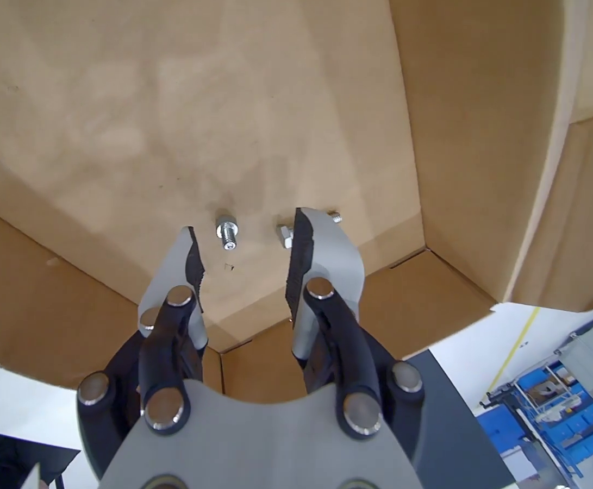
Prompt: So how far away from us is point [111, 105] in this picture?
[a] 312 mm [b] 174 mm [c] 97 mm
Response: [c]

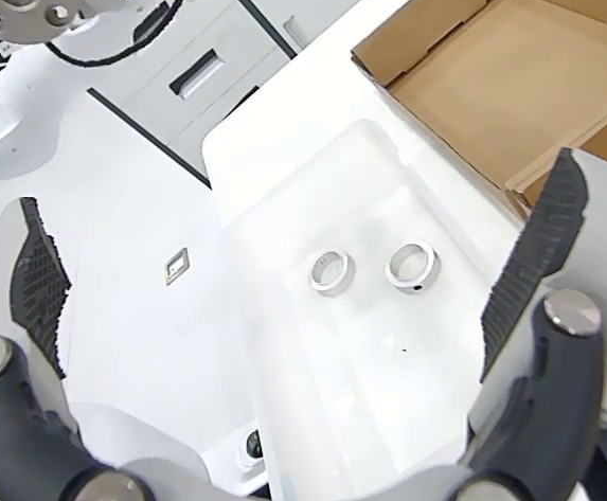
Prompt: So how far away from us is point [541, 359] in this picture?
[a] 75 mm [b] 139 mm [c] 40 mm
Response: [a]

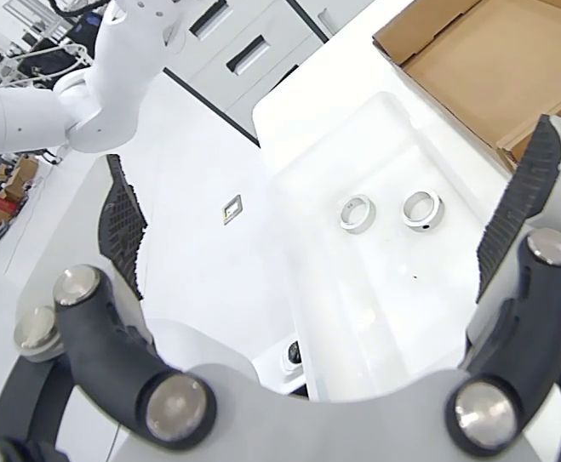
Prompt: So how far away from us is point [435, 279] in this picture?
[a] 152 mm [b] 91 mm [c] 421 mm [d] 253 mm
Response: [c]

